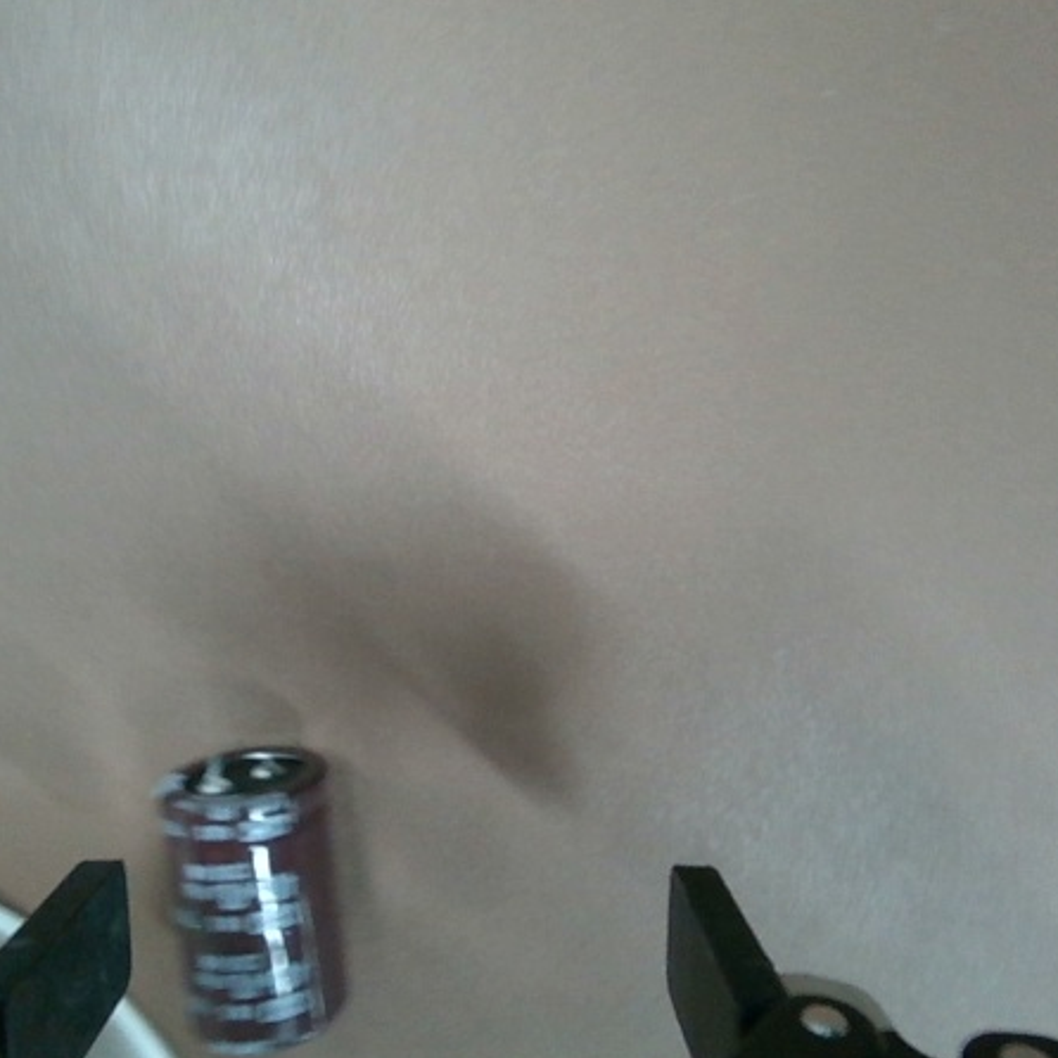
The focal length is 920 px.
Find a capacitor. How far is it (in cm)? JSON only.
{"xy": [245, 812], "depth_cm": 15.3}
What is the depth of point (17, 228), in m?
0.16
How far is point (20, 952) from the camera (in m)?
0.12
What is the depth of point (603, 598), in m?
0.18
